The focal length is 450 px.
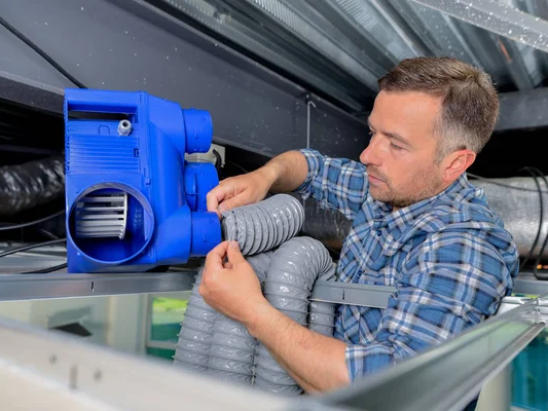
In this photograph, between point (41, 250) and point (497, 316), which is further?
point (41, 250)

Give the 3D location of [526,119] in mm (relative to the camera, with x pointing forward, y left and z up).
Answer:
(1896, -1059, 360)

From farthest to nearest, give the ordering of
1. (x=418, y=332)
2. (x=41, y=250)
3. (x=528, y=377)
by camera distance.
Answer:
1. (x=528, y=377)
2. (x=41, y=250)
3. (x=418, y=332)

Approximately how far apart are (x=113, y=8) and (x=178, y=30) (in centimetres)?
19

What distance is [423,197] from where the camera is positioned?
1045 mm

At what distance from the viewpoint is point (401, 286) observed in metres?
0.87

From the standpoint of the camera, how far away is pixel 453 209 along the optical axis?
932 mm

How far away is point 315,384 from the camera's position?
2.49 ft

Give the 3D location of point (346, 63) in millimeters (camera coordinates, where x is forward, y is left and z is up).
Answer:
(1664, -269, 525)

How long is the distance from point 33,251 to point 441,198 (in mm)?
1190

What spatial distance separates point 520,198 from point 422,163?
1115 millimetres

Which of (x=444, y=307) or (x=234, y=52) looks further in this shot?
(x=234, y=52)

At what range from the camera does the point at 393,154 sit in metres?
1.03

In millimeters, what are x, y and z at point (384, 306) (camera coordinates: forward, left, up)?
(916, -223, -205)

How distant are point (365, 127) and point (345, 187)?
106cm

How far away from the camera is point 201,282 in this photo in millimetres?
923

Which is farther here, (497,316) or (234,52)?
(234,52)

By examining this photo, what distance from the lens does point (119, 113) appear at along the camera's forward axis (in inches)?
36.5

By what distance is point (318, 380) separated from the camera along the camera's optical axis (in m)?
0.75

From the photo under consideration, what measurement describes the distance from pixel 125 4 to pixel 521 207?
166 centimetres

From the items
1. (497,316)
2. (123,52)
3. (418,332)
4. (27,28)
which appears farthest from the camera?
(123,52)

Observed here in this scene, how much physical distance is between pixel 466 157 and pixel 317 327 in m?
0.52

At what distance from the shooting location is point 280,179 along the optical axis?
1203 millimetres
